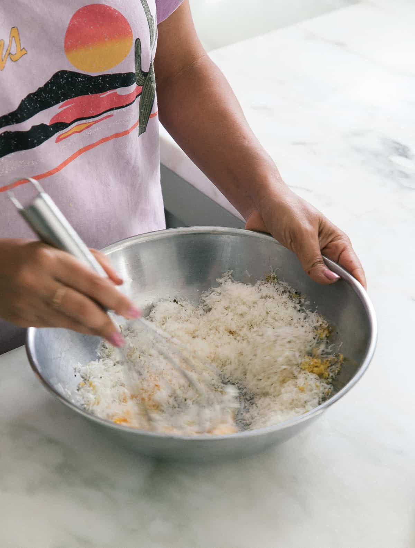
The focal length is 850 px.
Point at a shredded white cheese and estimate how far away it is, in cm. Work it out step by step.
Location: (236, 352)
Endpoints: (71, 395), (328, 338)
Span in the image = sqrt((328 - 71)**2 + (395 - 338)**2) = 263 px
Real span ~ 24.3 cm
Distance from the camera = focal length * real span / span in the image = 850 * 24.3 / 263 = 78.5 cm
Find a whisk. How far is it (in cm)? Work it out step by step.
Location: (161, 341)
Endpoints: (12, 190), (216, 427)
Span in the image = sqrt((216 - 12)**2 + (427 - 190)**2) = 313 px
Real span ~ 27.5 cm
Distance from the camera = focal length * real span / span in the image = 850 * 27.5 / 313 = 74.7 cm
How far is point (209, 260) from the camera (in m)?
0.875
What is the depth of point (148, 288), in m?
0.873
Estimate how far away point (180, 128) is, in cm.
97.3
